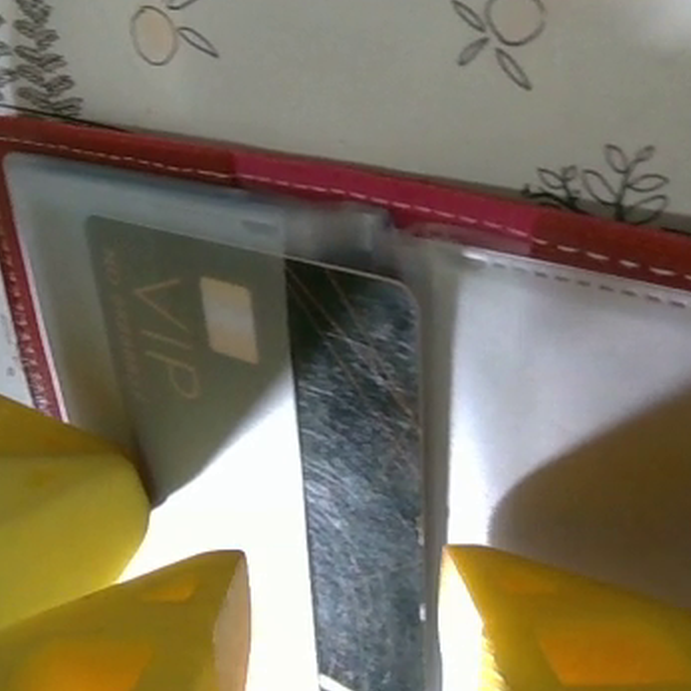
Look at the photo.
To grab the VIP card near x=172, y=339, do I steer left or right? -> Left.
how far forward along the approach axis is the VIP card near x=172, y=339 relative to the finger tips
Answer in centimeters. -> 3.3 cm.
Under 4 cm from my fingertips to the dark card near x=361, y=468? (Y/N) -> Y.
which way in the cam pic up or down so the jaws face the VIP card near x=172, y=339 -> Up.
